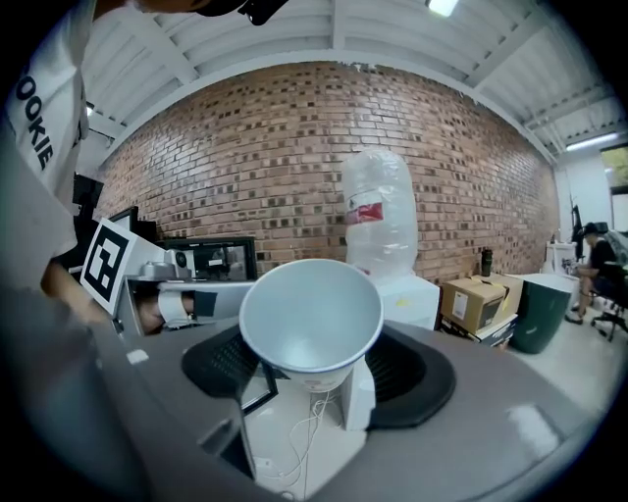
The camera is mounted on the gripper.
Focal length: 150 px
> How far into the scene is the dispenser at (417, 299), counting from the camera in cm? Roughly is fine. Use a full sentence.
The camera depth at the dispenser at (417, 299) is 39 centimetres.
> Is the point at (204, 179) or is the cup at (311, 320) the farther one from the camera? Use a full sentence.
In this photo, of the point at (204, 179) and the cup at (311, 320), the more distant one is the point at (204, 179).
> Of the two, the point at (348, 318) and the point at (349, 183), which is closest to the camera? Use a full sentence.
Of the point at (349, 183) and the point at (348, 318), the one nearer the lens is the point at (348, 318).
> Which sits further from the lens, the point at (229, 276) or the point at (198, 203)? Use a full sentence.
Out of the point at (198, 203) and the point at (229, 276), the one further from the camera is the point at (198, 203).
